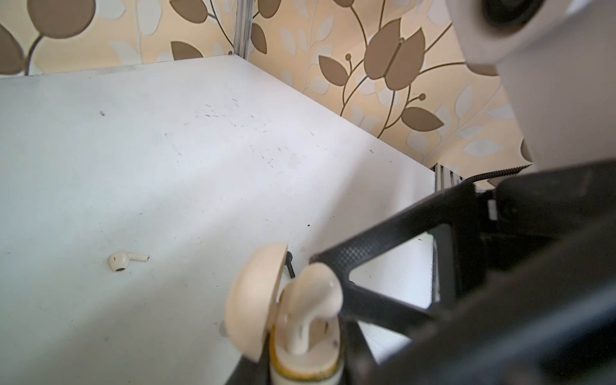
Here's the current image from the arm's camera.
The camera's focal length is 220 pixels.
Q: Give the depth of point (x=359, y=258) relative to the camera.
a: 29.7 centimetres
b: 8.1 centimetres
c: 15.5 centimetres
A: b
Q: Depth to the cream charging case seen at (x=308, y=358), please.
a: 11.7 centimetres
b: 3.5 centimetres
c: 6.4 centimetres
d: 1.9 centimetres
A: c
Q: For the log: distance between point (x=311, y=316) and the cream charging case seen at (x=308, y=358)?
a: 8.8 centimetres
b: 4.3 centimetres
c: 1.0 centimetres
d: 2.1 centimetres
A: c
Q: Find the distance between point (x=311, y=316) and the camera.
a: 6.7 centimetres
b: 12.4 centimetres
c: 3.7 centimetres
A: a
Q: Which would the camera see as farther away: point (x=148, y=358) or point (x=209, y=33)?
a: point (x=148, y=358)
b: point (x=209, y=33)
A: b
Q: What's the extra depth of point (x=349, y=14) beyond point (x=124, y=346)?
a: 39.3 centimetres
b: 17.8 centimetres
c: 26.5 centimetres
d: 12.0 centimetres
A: a
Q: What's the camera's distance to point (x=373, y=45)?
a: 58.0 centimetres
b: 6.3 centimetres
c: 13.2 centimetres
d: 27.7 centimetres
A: a
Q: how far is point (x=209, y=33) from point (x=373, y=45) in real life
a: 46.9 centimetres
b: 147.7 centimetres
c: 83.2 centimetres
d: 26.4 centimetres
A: a
